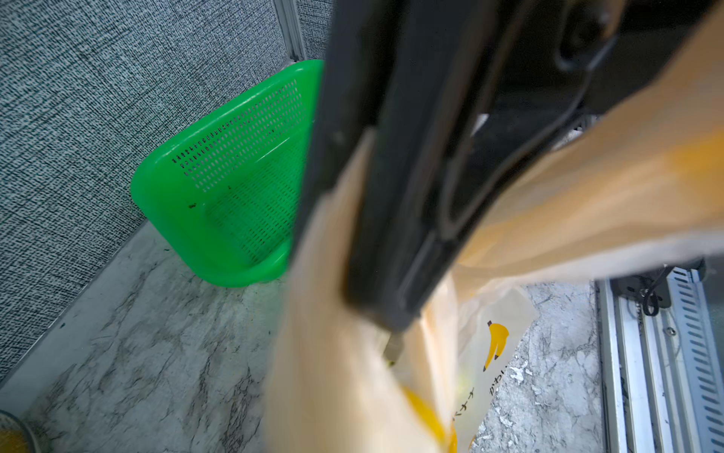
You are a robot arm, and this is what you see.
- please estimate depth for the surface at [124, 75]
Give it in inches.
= 14.5
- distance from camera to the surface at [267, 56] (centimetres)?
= 60.1
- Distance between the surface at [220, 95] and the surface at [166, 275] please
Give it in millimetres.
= 352
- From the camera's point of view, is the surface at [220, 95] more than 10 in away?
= Yes.
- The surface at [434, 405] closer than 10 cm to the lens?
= Yes.
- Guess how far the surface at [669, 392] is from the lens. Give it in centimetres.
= 31.0
